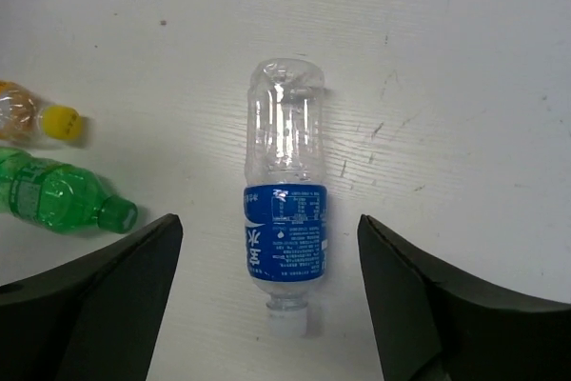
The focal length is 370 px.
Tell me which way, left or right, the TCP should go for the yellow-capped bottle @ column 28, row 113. Should be left.
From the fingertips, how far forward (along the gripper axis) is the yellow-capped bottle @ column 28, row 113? Approximately 18.5 centimeters.
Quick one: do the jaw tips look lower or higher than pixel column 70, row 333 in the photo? The jaw tips are higher in the photo.
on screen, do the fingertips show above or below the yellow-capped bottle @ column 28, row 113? The fingertips appear below the yellow-capped bottle @ column 28, row 113 in the picture.
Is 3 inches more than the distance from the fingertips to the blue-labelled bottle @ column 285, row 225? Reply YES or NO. NO
